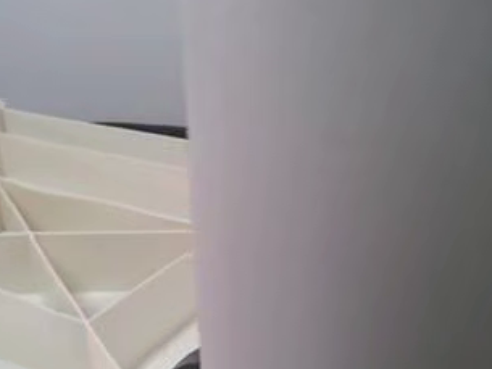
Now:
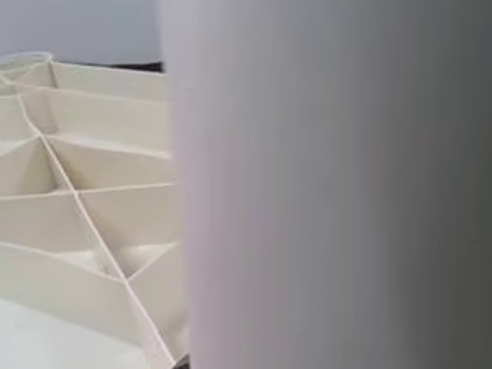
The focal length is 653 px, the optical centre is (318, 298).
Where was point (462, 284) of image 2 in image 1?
out of view
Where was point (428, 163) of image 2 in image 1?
out of view
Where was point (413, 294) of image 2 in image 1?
out of view
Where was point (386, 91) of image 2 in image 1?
out of view
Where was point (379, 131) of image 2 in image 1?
out of view
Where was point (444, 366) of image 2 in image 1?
out of view
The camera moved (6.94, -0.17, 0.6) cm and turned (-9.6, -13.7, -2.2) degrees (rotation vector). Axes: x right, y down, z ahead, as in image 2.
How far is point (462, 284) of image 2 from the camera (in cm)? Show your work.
Match in image 1: out of view, so can't triangulate
Depth by eye: about 4.4 cm
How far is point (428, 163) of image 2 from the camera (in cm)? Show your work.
Match in image 1: out of view, so can't triangulate
Depth by eye: about 4.1 cm
